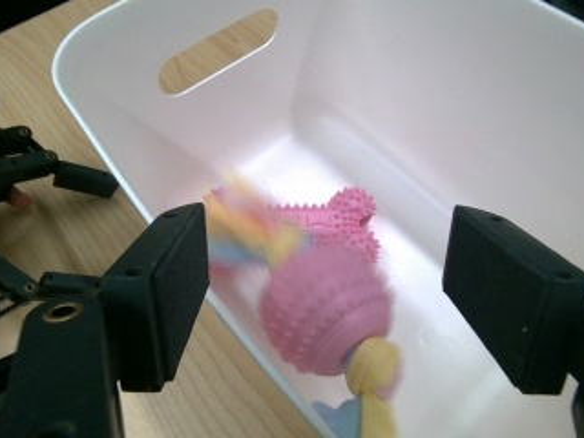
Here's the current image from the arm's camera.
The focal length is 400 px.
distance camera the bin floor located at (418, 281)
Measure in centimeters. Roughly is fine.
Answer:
Somewhere near 26 cm.
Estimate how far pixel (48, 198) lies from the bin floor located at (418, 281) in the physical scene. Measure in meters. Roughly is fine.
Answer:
Around 0.28 m.
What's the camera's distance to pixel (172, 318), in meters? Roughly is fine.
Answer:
About 0.08 m.
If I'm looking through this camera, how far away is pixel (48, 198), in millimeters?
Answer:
About 304 mm from the camera.
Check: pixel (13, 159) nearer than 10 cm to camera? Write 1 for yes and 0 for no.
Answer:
0
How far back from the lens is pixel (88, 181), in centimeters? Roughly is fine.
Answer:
It's roughly 28 cm from the lens.
